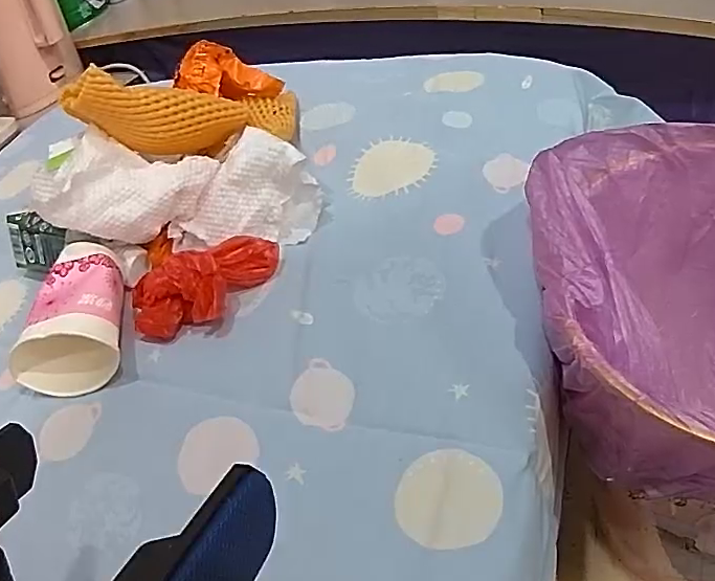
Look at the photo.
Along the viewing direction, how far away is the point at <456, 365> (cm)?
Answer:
32.6 cm
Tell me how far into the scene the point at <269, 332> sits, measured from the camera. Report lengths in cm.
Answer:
37.1 cm
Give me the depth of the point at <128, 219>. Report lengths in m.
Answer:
0.396 m
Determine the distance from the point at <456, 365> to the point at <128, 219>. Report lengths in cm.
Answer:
22.6 cm
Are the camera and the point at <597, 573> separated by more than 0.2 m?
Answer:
yep
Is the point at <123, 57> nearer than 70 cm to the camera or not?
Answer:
nope
